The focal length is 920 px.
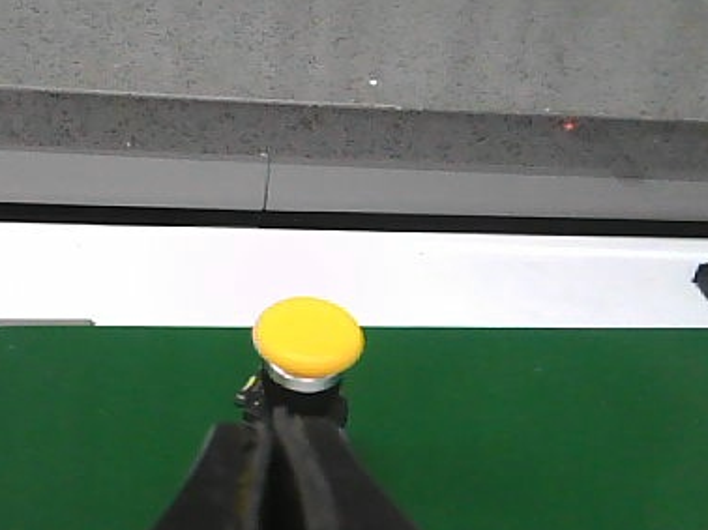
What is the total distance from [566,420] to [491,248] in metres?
0.237

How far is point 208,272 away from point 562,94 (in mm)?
256

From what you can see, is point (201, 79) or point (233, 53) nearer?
point (201, 79)

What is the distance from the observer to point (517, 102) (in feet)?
1.955

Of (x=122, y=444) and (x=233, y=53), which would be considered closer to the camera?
(x=122, y=444)

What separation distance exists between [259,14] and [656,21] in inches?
12.41

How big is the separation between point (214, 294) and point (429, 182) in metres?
0.167

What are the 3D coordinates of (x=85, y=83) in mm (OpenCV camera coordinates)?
(-160, -108, 537)

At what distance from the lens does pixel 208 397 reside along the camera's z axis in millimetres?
385

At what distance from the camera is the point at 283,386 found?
0.329 m

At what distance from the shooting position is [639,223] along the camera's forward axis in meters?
0.675

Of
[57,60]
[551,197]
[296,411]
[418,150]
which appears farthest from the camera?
[551,197]

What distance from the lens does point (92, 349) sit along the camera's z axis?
15.65 inches

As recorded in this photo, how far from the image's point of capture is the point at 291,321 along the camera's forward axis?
32.0 cm

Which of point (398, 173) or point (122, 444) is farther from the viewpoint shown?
point (398, 173)

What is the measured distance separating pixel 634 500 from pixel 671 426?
0.052 meters

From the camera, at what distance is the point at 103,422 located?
365 mm

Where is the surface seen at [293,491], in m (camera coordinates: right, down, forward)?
(-0.007, 0.025, 0.103)

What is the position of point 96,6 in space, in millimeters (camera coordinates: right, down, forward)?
(-180, -181, 632)

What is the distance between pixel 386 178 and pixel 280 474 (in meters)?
0.504

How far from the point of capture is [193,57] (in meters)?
0.585

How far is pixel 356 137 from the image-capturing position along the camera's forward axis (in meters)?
0.577

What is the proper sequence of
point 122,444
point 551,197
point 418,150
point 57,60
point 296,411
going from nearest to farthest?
point 296,411 < point 122,444 < point 57,60 < point 418,150 < point 551,197
